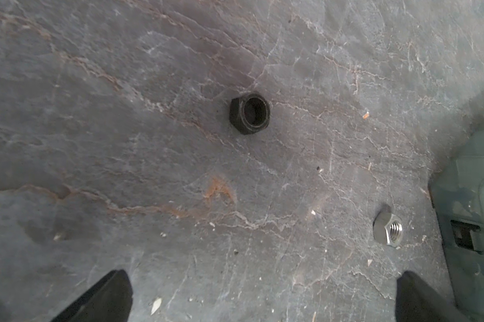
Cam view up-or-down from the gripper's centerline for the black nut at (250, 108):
up
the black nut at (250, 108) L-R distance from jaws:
3mm left
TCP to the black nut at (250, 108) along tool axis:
82mm
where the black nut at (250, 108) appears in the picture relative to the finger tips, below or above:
above
